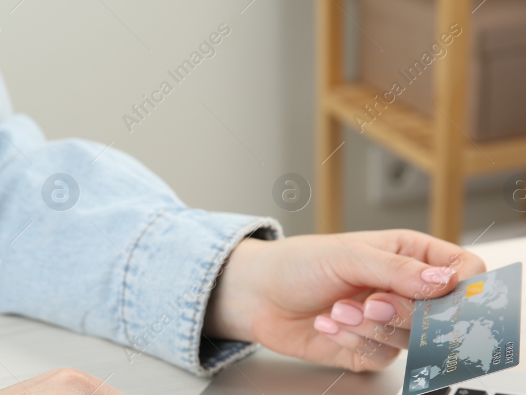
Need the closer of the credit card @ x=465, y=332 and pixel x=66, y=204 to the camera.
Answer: the credit card @ x=465, y=332
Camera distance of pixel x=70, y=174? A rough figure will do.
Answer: around 33 inches
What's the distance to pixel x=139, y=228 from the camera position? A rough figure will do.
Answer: around 31 inches
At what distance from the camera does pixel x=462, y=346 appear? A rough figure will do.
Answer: around 26 inches
